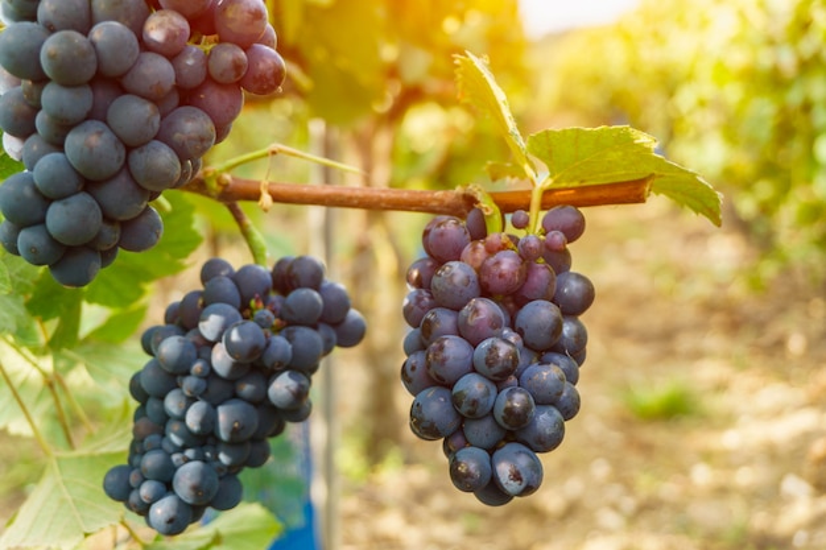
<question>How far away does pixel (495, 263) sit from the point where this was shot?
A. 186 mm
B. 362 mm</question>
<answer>B.</answer>
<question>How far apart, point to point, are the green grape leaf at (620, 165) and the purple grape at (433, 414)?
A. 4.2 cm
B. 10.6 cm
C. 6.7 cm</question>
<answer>B.</answer>
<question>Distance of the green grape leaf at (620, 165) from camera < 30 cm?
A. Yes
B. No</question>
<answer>B.</answer>
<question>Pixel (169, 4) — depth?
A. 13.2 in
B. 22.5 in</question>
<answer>A.</answer>
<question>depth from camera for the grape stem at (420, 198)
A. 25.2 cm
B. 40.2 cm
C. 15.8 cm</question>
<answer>B.</answer>
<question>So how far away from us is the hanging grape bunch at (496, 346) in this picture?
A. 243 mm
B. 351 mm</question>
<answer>B.</answer>
